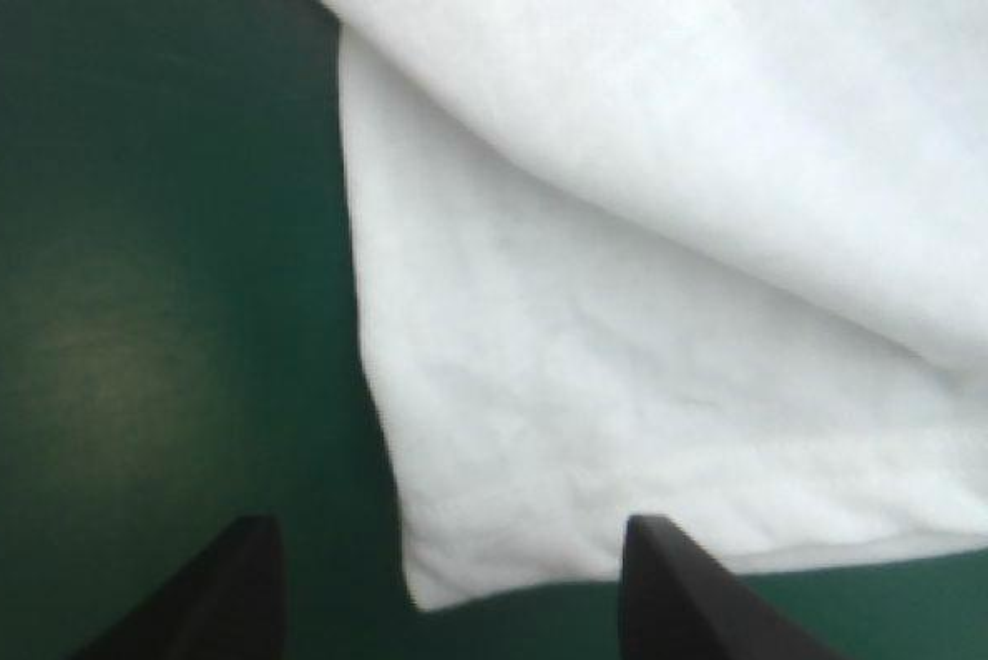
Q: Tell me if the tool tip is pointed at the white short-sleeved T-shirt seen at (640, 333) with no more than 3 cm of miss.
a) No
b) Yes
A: a
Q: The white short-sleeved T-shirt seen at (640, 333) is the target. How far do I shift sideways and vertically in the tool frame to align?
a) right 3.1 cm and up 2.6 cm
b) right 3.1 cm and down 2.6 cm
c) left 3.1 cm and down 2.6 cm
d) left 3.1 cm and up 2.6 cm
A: a
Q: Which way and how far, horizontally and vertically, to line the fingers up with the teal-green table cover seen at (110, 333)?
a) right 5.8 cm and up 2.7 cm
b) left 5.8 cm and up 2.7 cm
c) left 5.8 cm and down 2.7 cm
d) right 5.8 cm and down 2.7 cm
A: b
